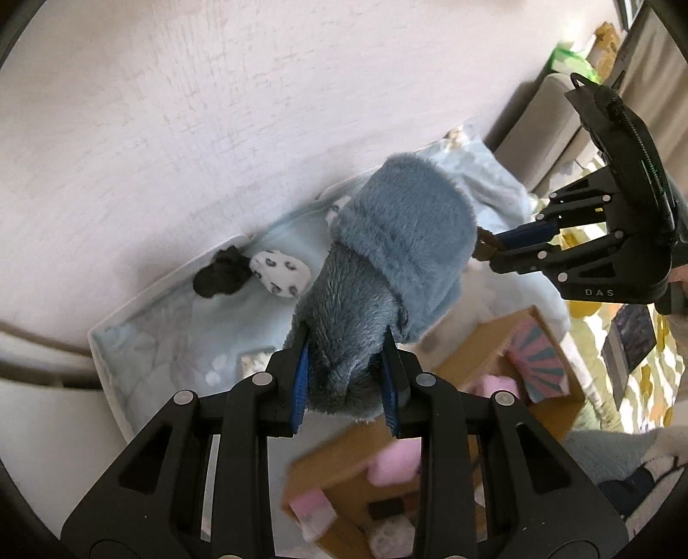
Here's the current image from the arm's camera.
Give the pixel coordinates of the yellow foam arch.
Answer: Not in view.
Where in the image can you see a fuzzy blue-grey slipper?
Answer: (x=386, y=267)
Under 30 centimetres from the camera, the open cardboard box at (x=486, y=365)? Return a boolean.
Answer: True
